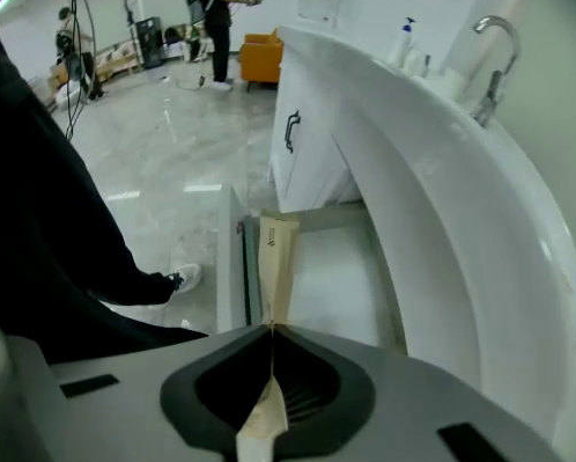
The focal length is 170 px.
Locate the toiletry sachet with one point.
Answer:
[279, 258]

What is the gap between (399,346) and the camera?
0.23 m

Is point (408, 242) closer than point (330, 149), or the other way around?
point (408, 242)

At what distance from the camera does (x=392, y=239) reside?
0.572 ft

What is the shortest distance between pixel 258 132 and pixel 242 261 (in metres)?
1.38

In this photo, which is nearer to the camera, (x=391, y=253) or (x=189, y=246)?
(x=391, y=253)

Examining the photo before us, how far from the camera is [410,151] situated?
0.12 m

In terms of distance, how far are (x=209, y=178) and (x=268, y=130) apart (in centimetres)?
66.5

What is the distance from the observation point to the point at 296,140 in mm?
498

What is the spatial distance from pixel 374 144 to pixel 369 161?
0.02 metres

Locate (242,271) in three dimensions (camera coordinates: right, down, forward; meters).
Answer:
(-0.062, 0.055, 0.228)

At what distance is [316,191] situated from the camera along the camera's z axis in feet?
1.28

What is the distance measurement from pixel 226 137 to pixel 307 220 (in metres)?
1.31

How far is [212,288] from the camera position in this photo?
77.4 cm

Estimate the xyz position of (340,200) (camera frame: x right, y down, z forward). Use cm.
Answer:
(9.5, -5.5, 31.2)

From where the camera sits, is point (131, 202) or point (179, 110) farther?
point (179, 110)

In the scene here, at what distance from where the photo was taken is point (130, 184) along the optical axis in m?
1.00

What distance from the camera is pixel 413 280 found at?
0.14 m
